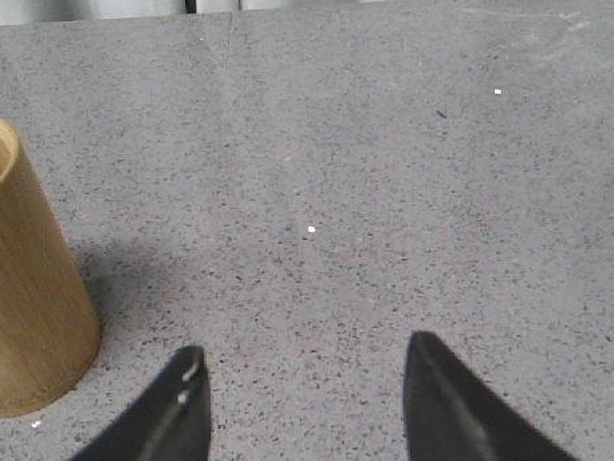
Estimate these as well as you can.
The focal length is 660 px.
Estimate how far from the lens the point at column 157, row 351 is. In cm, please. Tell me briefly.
Somewhere near 35.4 centimetres.
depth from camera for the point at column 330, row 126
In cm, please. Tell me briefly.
Maybe 49.0 centimetres.
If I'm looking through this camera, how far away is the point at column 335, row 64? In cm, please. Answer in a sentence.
It's 54.9 centimetres away.
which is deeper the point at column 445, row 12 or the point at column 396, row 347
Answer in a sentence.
It would be the point at column 445, row 12.
